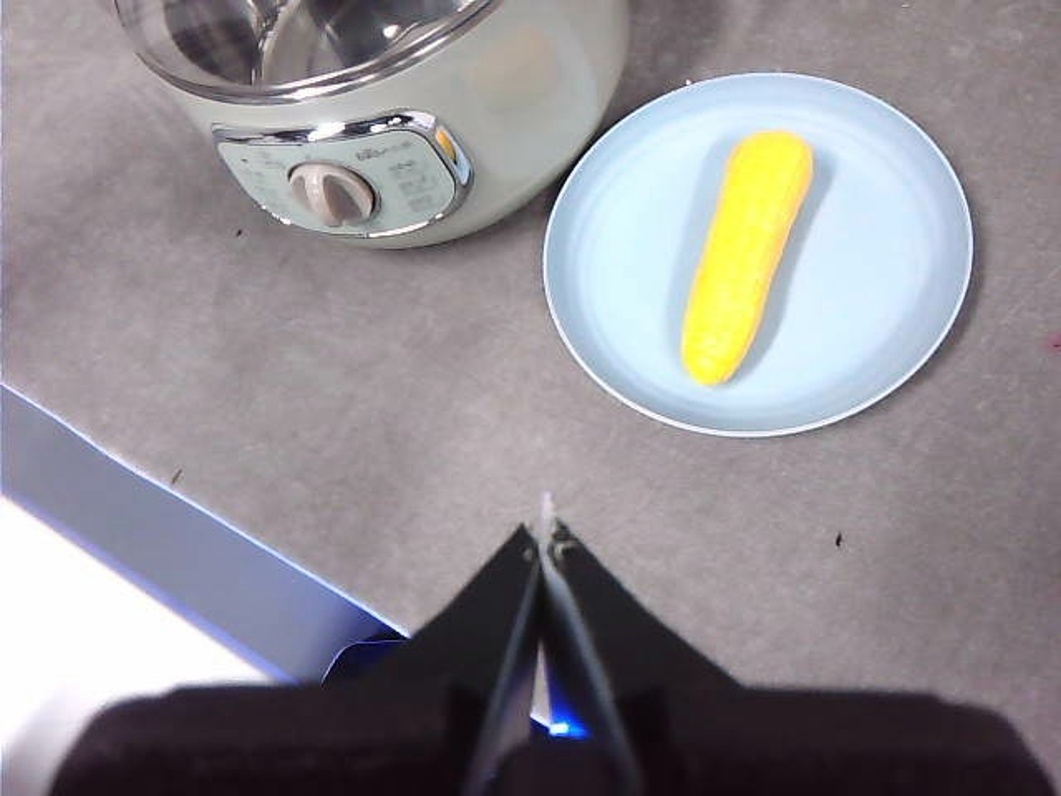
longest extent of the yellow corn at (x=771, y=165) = 130 millimeters
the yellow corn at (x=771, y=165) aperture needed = 35 millimeters
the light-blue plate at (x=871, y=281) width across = 201 millimeters
